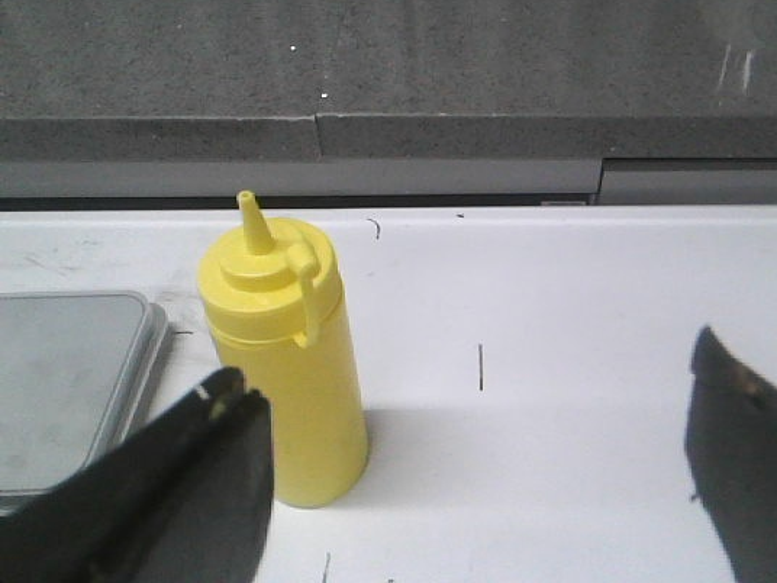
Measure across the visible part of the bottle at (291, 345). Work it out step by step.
True size: about 5.6 cm
Edges: (223, 363), (348, 331)
Apparent size = sqrt((348 - 223)^2 + (363 - 331)^2) = 129 px
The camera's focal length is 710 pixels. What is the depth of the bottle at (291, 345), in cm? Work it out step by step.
Depth = focal length * true size / apparent size = 710 * 5.6 / 129 = 30.8 cm
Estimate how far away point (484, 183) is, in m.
0.582
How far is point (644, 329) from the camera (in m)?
0.493
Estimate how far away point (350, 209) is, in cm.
59.2
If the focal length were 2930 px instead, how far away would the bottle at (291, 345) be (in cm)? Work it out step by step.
Depth = focal length * true size / apparent size = 2930 * 5.6 / 129 = 127.2 cm
